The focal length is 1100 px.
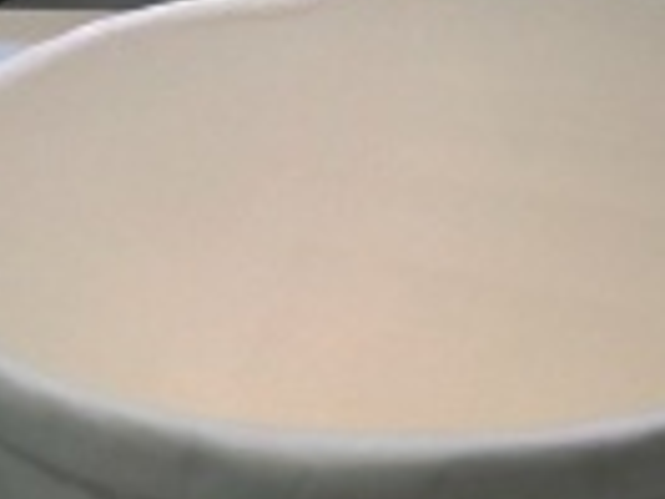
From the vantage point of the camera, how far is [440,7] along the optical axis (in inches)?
3.98

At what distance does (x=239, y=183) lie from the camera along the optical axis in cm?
9.8

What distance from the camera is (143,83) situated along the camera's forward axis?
0.095 meters

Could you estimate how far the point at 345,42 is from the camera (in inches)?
3.94

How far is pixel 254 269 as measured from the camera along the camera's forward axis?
10.0cm

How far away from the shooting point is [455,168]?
0.335 feet

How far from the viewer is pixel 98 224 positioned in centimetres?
9.2

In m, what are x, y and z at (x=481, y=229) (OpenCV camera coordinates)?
(0.014, -0.002, 0.103)

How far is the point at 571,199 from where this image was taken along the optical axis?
0.332 ft

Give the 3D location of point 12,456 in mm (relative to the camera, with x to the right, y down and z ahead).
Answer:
(-18, 11, 60)

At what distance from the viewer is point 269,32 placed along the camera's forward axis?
0.323 feet

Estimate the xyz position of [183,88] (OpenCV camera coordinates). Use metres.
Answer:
(-0.013, -0.014, 0.096)
